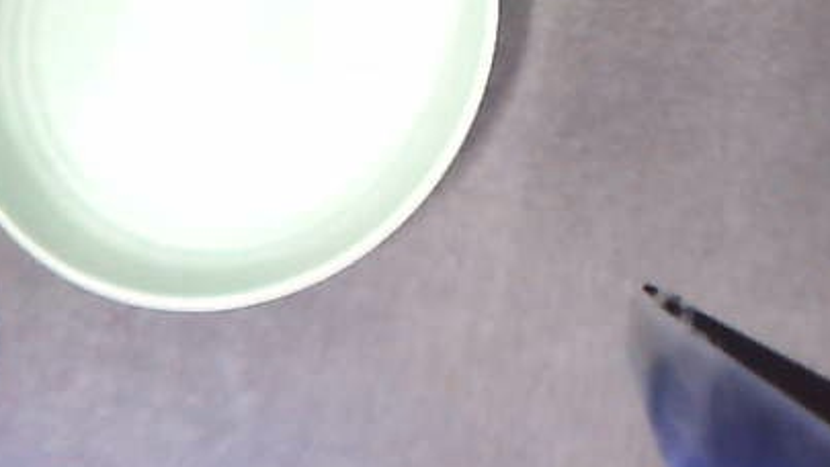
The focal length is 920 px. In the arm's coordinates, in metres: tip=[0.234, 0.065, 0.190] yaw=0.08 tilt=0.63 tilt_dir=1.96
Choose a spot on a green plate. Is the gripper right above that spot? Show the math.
Green plate: pixel (216, 35)
Going straight down, the gripper lands at: (440, 326)
Gap right in the image ~ -0.080 m
Gap up in the image ~ 0.104 m
Image right, in the arm's axes = (cos(yaw), sin(yaw)) = (cos(0.08), sin(0.08)) = (0.997, 0.080)
Image up, in the arm's axes = (-sin(yaw), cos(yaw)) = (-0.080, 0.997)
Move = gap right * image right + gap up * image up = -0.080 * (0.997, 0.080) + 0.104 * (-0.080, 0.997) = (-0.088, 0.097) m
New position = tip + move = (0.234, 0.065) + (-0.088, 0.097) = (0.146, 0.162) m
Distance to move = sqrt((-0.088)**2 + 0.097**2) = 0.131 m
Lined up (within 0.02 m)? 0.131 >= 0.02, so no
